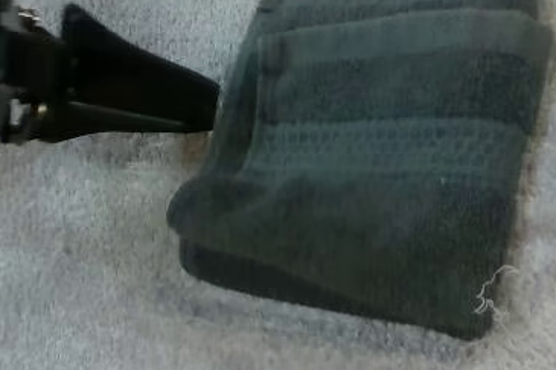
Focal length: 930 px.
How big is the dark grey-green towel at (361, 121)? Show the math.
Physical size ≈ 13.2 cm
Edges: (325, 289), (384, 17)
Size in the image = √((384 − 325)² + (289 − 17)²) = 278 px
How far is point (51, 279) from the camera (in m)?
0.48
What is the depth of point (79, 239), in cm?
48.2
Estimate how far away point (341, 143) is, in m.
0.42
